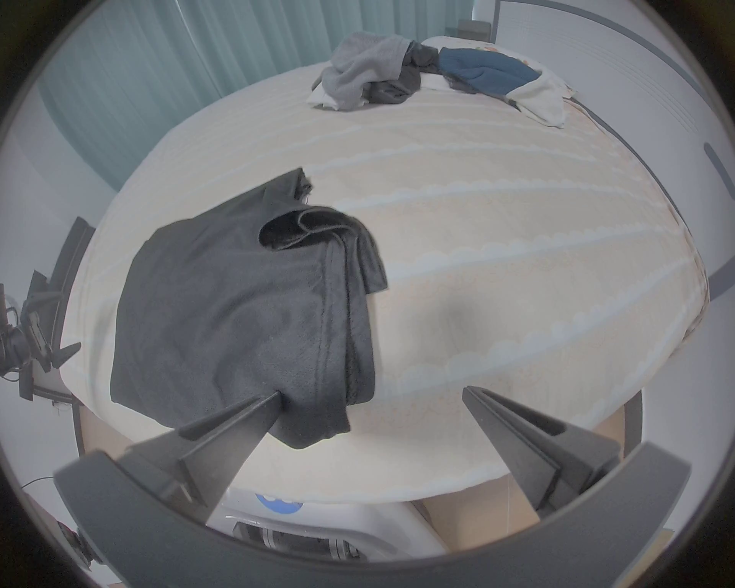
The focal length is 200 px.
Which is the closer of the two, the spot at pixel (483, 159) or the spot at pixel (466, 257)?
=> the spot at pixel (466, 257)
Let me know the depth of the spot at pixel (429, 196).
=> 16.8 centimetres
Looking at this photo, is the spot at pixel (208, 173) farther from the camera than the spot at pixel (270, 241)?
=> yep
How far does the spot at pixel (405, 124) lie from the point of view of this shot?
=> 22.3 centimetres
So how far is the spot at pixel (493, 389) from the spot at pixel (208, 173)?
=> 46.1 centimetres
